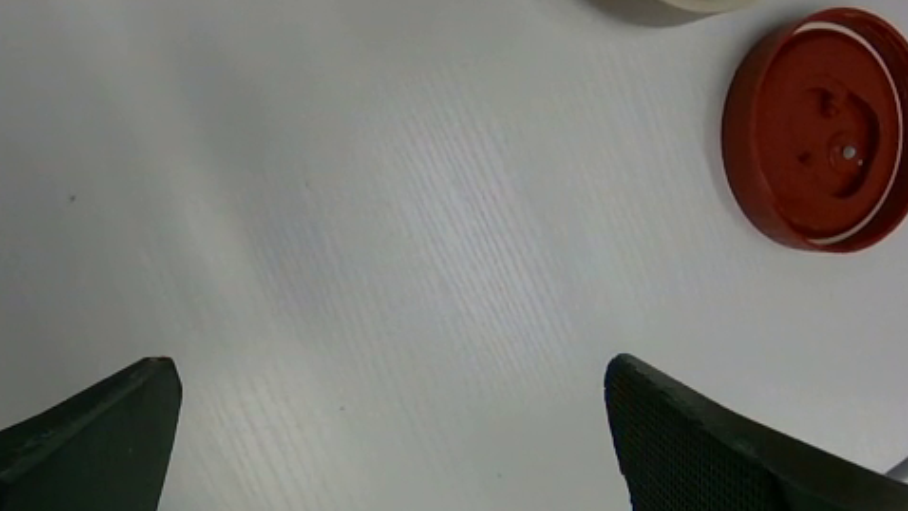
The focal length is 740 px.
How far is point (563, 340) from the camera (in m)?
0.332
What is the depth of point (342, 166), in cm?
29.5
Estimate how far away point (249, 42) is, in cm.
28.0
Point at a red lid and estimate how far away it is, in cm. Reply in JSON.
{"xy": [829, 109], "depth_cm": 36.4}
